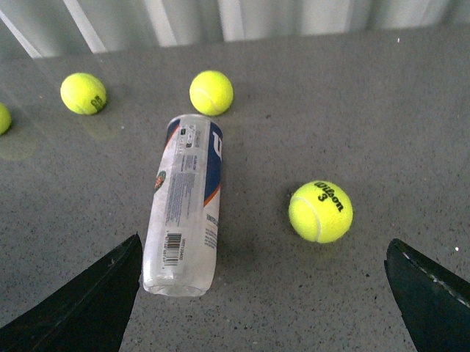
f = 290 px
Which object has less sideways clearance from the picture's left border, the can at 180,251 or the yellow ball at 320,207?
The can.
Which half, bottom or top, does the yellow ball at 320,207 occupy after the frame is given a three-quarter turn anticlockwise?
Bottom.
